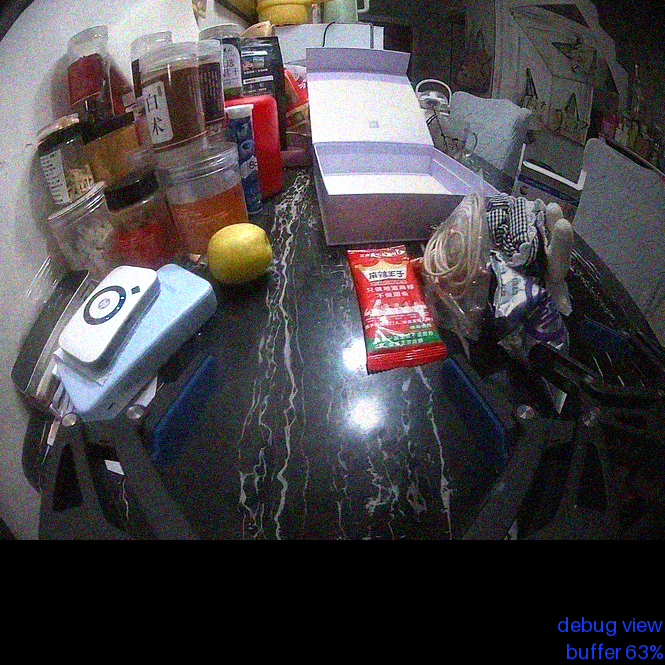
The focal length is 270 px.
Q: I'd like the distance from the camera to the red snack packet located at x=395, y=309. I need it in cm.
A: 20.3
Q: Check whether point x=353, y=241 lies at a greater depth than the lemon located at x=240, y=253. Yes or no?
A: Yes.
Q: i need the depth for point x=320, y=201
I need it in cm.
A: 33.4
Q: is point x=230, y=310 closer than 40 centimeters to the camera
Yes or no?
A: Yes.
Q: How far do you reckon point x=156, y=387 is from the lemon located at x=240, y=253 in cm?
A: 12.6
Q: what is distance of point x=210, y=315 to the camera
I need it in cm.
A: 20.4
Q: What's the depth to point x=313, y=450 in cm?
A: 13.0
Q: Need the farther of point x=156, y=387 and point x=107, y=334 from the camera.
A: point x=156, y=387
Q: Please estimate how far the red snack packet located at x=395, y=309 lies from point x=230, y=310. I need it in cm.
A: 13.5
